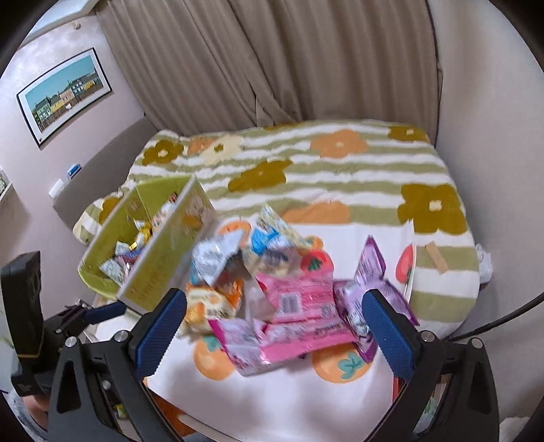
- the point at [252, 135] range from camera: 1.169 metres
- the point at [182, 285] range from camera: 0.392 metres
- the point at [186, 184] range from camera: 0.424 metres
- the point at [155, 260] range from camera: 0.324 metres
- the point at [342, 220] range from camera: 0.626 metres
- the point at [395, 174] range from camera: 0.684 metres
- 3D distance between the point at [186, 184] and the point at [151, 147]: 1.168 metres
